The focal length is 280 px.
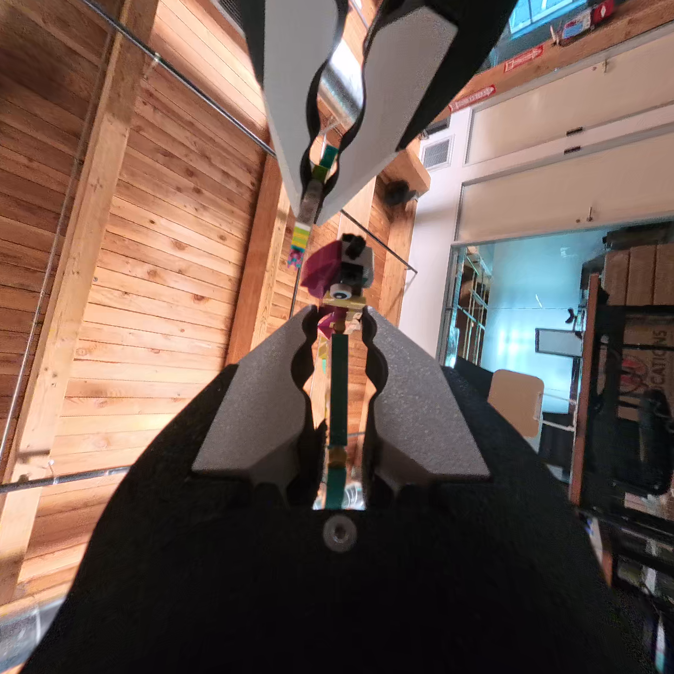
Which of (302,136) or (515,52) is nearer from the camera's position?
(302,136)

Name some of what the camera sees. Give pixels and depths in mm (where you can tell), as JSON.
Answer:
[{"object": "wooden plank wall", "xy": [127, 291], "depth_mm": 2093}, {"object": "glass partition", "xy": [517, 328]}, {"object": "dark shelf rack", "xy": [608, 383], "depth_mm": 1323}]

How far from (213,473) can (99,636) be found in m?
0.027

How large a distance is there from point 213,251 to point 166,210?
1.489ft

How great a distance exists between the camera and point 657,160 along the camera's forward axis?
116.76 inches

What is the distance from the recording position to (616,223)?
119.53 inches

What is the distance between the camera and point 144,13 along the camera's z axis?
1740 millimetres

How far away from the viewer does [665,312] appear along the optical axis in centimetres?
142.4

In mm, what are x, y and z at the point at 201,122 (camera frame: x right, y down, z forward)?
(-1146, -1817, 2394)

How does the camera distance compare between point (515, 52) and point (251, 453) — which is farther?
point (515, 52)

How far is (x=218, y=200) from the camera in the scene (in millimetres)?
2552

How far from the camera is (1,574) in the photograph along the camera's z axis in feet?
4.815

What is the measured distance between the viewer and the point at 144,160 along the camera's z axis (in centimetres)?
211.3

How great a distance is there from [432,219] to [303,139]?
4.885 metres

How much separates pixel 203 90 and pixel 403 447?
333.3 cm

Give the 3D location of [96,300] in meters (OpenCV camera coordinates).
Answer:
(-1.666, -0.252, 1.961)

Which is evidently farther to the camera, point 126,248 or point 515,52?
point 515,52

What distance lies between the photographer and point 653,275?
2.864 m
